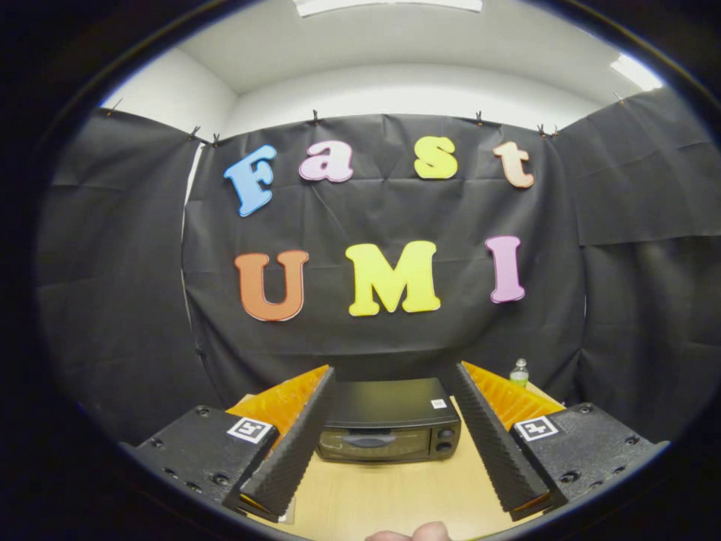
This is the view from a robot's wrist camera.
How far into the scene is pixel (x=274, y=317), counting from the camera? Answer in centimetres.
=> About 88.4 cm.
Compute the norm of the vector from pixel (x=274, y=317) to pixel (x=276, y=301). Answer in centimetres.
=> About 7.0 cm.
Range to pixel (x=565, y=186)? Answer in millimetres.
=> About 820 mm.
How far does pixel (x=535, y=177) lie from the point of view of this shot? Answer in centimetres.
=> About 85.4 cm.
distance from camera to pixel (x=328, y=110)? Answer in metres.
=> About 0.967 m.
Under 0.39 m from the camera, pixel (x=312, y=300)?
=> No.
